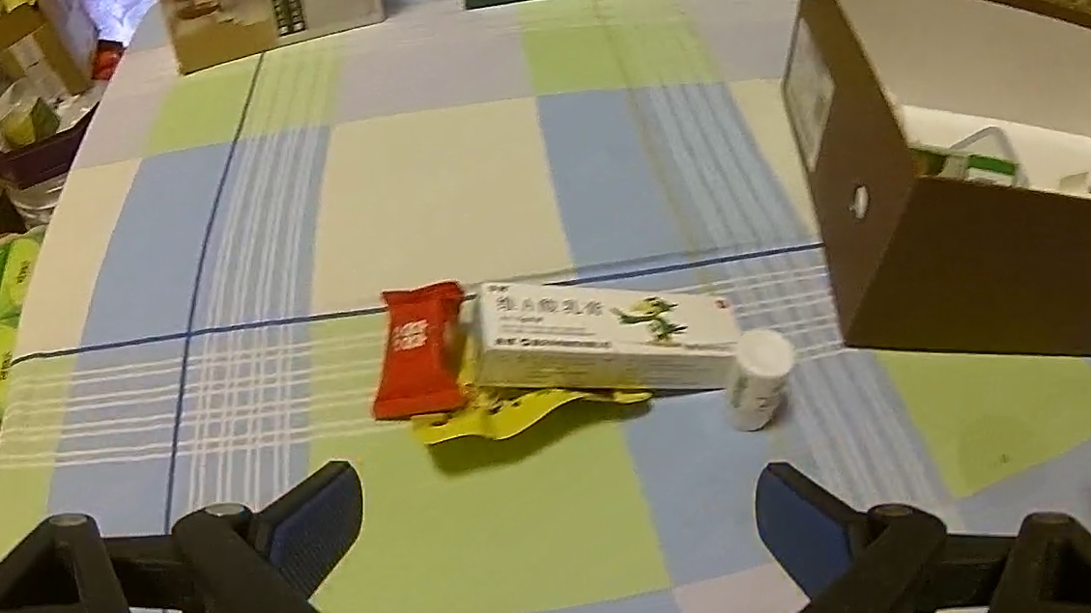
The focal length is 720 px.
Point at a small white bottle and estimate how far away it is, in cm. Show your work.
Position in the image: (757, 378)
Edges: (729, 374), (788, 387)
Size in the image = √((788 − 729)² + (387 − 374)²) = 60 px
Real size ≈ 2.7 cm
Distance = focal length × real size ÷ size in the image = 720 × 2.7 ÷ 60 = 32.4 cm
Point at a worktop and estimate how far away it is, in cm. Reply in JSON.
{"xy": [426, 185], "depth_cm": 44.1}
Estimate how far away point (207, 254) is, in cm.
40.1
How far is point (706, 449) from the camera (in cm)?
32.7
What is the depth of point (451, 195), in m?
0.44
